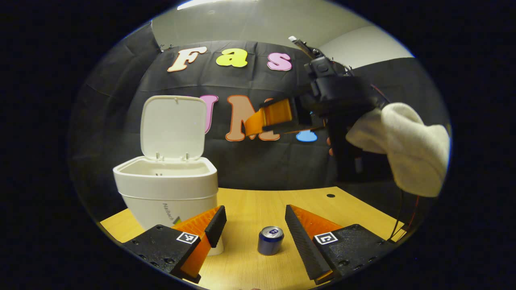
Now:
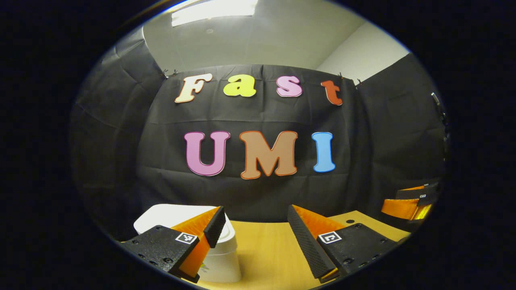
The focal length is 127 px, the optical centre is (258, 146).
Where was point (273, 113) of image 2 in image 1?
[261, 82]
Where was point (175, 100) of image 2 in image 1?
[168, 69]
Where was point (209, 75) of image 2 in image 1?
[204, 48]
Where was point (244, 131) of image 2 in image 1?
[232, 95]
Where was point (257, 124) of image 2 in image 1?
[245, 90]
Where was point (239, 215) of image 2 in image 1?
[222, 180]
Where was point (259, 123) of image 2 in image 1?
[247, 90]
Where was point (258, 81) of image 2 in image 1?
[250, 55]
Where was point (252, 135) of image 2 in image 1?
[240, 99]
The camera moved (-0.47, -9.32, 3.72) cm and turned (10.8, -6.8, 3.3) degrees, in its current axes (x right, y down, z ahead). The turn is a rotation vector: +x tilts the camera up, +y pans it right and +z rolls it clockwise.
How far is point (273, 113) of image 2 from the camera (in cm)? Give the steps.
In image 1: (261, 82)
Lens distortion: too large to triangulate
Estimated depth ≈ 74.6 cm
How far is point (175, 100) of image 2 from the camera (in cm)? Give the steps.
In image 1: (168, 69)
Lens distortion: too large to triangulate
Estimated depth ≈ 73.7 cm
